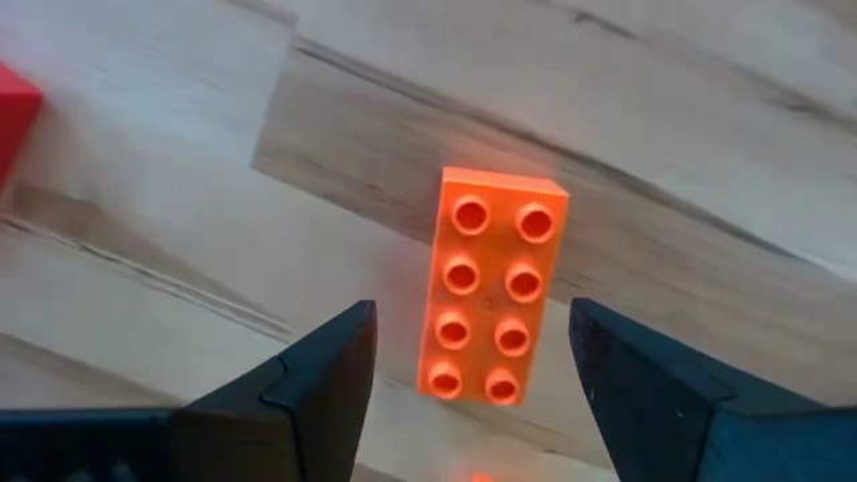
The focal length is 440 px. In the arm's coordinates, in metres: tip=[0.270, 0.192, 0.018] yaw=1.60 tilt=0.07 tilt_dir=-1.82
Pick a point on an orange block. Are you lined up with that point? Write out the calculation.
Orange block: pixel (501, 212)
Spot straight below the gripper: (478, 309)
Gap right in the picture ~ 0.004 m
Gap up in the picture ~ 0.025 m
Picture right, in the arm's axes = (cos(yaw), sin(yaw)) = (cos(1.60), sin(1.60)) = (-0.029, 1.000)
Picture up, in the arm's axes = (-sin(yaw), cos(yaw)) = (-1.000, -0.029)
Move = gap right * picture right + gap up * picture up = 0.004 * (-0.029, 1.000) + 0.025 * (-1.000, -0.029) = (-0.025, 0.003) m
New position = tip + move = (0.270, 0.192) + (-0.025, 0.003) = (0.245, 0.195) m
Distance to move = sqrt((-0.025)**2 + 0.003**2) = 0.025 m
Lined up (within 0.02 m)? 0.025 >= 0.02, so no
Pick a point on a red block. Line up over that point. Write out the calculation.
Red block: pixel (19, 93)
Spot straight below the gripper: (478, 309)
Gap right in the picture ~ -0.123 m
Gap up in the picture ~ 0.052 m
Picture right, in the arm's axes = (cos(yaw), sin(yaw)) = (cos(1.60), sin(1.60)) = (-0.029, 1.000)
Picture up, in the arm's axes = (-sin(yaw), cos(yaw)) = (-1.000, -0.029)
Move = gap right * picture right + gap up * picture up = -0.123 * (-0.029, 1.000) + 0.052 * (-1.000, -0.029) = (-0.048, -0.125) m
New position = tip + move = (0.270, 0.192) + (-0.048, -0.125) = (0.222, 0.067) m
Distance to move = sqrt((-0.048)**2 + (-0.125)**2) = 0.134 m
Lined up before the move (within 0.02 m)? 0.134 >= 0.02, so no
